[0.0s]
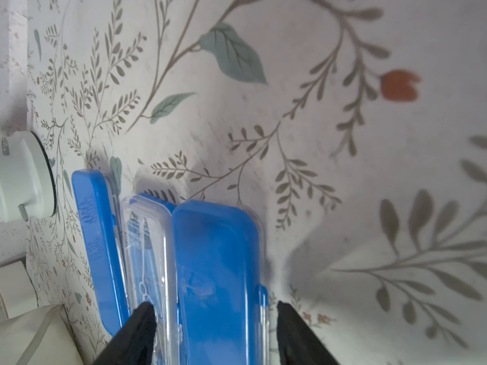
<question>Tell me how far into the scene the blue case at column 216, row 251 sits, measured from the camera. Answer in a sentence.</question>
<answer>I'd estimate 4.1 inches.</answer>
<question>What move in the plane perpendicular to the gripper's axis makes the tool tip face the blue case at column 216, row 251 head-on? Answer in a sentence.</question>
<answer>Slide 0.0 inches to the right and 0.7 inches up.</answer>
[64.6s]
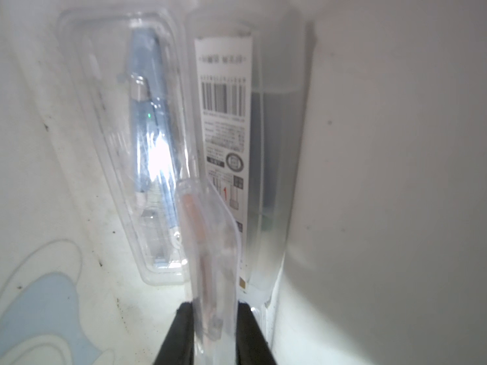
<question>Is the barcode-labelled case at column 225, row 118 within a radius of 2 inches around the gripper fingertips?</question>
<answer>no</answer>
